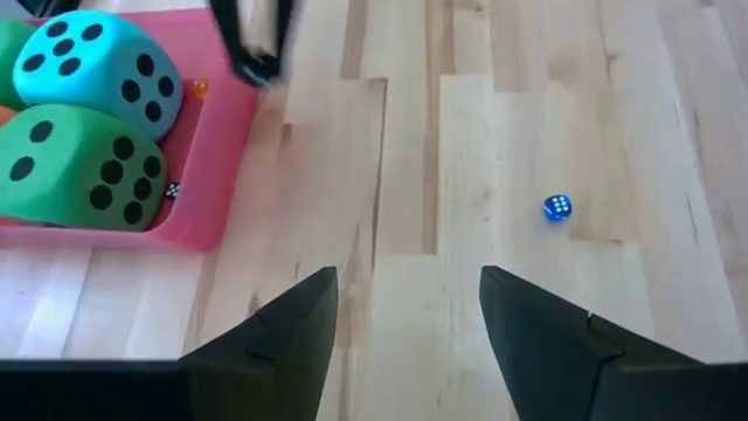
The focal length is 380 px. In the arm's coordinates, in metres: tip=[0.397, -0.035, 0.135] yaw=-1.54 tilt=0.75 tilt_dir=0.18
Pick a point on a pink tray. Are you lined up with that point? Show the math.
Pink tray: pixel (203, 144)
Spot straight below the gripper: (424, 331)
Offset right in the picture ~ -0.140 m
Offset up in the picture ~ 0.117 m
Picture right, in the arm's axes = (cos(yaw), sin(yaw)) = (cos(-1.54), sin(-1.54)) = (0.031, -1.000)
Picture up, in the arm's axes = (-sin(yaw), cos(yaw)) = (1.000, 0.031)
Move = offset right * picture right + offset up * picture up = -0.140 * (0.031, -1.000) + 0.117 * (1.000, 0.031) = (0.113, 0.144) m
New position = tip + move = (0.397, -0.035) + (0.113, 0.144) = (0.510, 0.109) m
Distance to move = sqrt(0.113**2 + 0.144**2) = 0.183 m
Lined up (within 0.02 m)? 0.183 >= 0.02, so no
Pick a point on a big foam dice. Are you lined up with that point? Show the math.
Big foam dice: pixel (95, 64)
Spot straight below the gripper: (424, 331)
Offset right in the picture ~ -0.220 m
Offset up in the picture ~ 0.174 m
Picture right, in the arm's axes = (cos(yaw), sin(yaw)) = (cos(-1.54), sin(-1.54)) = (0.031, -1.000)
Picture up, in the arm's axes = (-sin(yaw), cos(yaw)) = (1.000, 0.031)
Move = offset right * picture right + offset up * picture up = -0.220 * (0.031, -1.000) + 0.174 * (1.000, 0.031) = (0.167, 0.225) m
New position = tip + move = (0.397, -0.035) + (0.167, 0.225) = (0.564, 0.190) m
Distance to move = sqrt(0.167**2 + 0.225**2) = 0.280 m
Lined up (within 0.02 m)? 0.280 >= 0.02, so no
